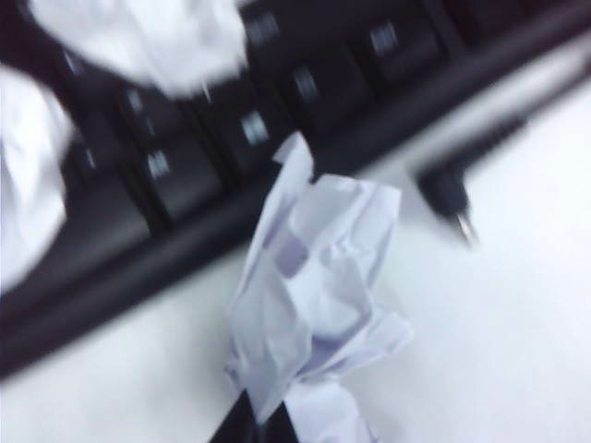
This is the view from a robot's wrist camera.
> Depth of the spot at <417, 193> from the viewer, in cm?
12.7 cm
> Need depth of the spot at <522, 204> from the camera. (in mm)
125 mm
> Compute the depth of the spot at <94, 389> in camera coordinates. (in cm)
13.1 cm
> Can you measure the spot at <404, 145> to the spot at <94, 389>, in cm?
11.9 cm
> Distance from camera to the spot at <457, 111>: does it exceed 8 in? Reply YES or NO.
NO
